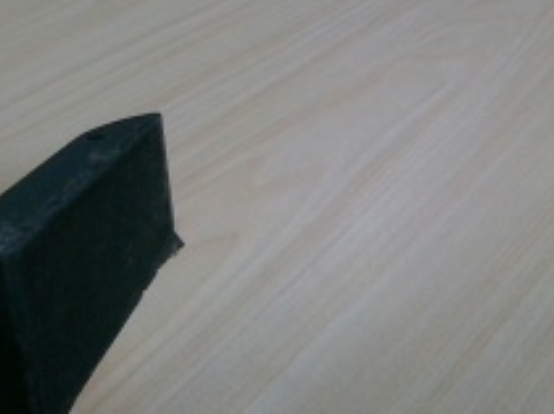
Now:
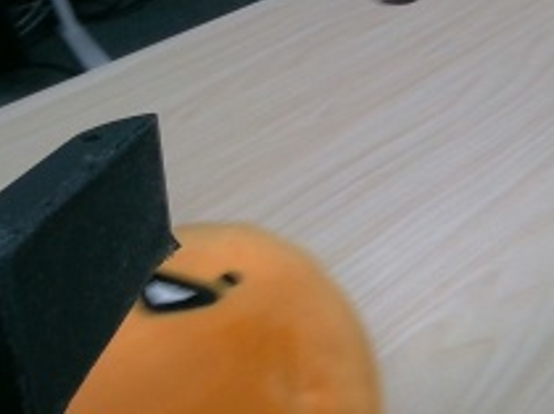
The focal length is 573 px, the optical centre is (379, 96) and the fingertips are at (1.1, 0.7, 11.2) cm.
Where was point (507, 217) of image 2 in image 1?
[290, 97]
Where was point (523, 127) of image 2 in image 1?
[332, 4]
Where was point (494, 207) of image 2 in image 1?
[277, 87]
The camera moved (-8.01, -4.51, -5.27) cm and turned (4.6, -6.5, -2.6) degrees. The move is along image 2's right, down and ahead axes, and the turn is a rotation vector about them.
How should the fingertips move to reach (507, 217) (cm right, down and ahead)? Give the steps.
Match in image 1: (290, 97)
Lens distortion: small
Corrected for the turn = (290, 97) rotated by (-4.6, 6.5, 2.6) degrees = (355, 140)
Shift in x = 355 - 507 = -152 px
Pixels from centre = 355 - 379 = -24 px
Depth = (focal length * move right - pixels from centre * move ahead) / shift = (573 * (-8.01) - (-24) * (-5.27)) / (-152) = (-4589.73 - 126.48) / (-152) = -4716.21 / (-152) = 31.0 cm
Right of the camera = (x - centre x) * depth / focal length = (507 - 379) * 31.0 / 573 = 6.9 cm
Down from the camera = (y - centre y) * depth / focal length = (217 - 96) * 31.0 / 573 = 6.5 cm
Offset = (right, down, depth) - fingertips = (6.9, 6.5, 31.0) - (1.1, 0.7, 11.2) = (5.8, 5.8, 19.8) cm
Would the fingertips close on that exact spot? no
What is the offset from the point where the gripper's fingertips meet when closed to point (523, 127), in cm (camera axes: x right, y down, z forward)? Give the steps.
Match in image 1: (332, 4)
Lens distortion: small
Corrected for the turn = (332, 4) rotated by (-4.6, 6.5, 2.6) degrees = (400, 50)
Shift in x = 400 - 523 = -123 px
Pixels from centre = 400 - 379 = 21 px
Depth = (focal length * move right - pixels from centre * move ahead) / shift = (573 * (-8.01) - 21 * (-5.27)) / (-123) = (-4589.73 - (-110.67)) / (-123) = -4479.06 / (-123) = 36.4 cm
Right of the camera = (x - centre x) * depth / focal length = (523 - 379) * 36.4 / 573 = 9.1 cm
Down from the camera = (y - centre y) * depth / focal length = (127 - 96) * 36.4 / 573 = 2.0 cm
Offset = (right, down, depth) - fingertips = (9.1, 2.0, 36.4) - (1.1, 0.7, 11.2) = (8.0, 1.3, 25.2) cm
Would the fingertips close on that exact spot? no
